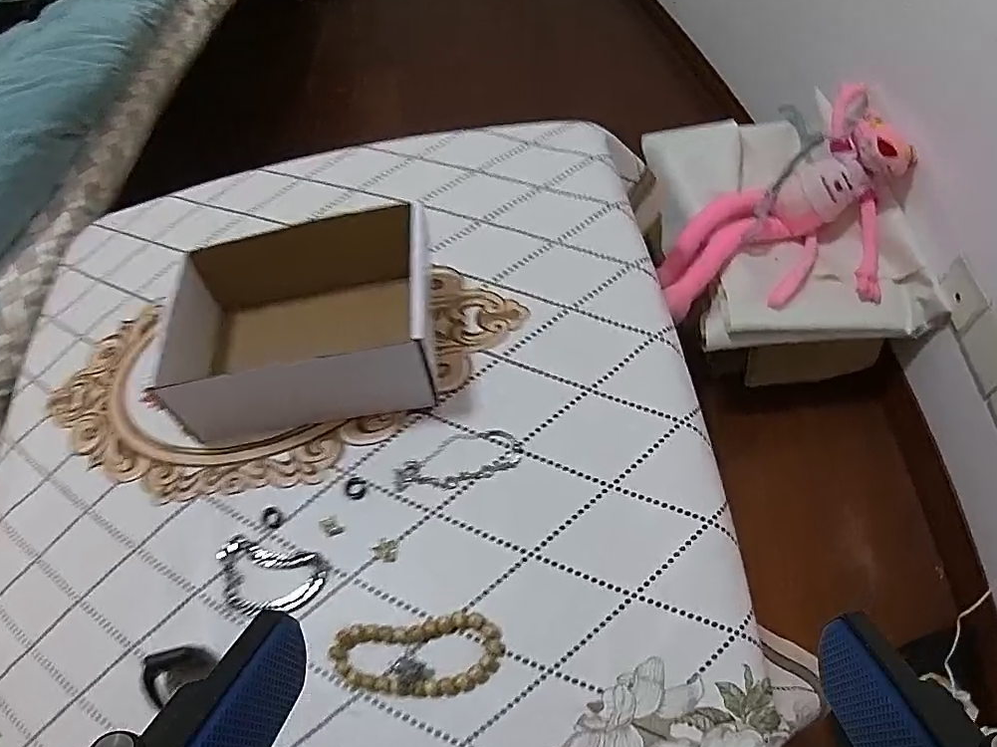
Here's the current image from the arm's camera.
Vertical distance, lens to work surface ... 341 millimeters
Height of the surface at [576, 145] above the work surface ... 0 millimeters
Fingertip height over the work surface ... 209 millimeters
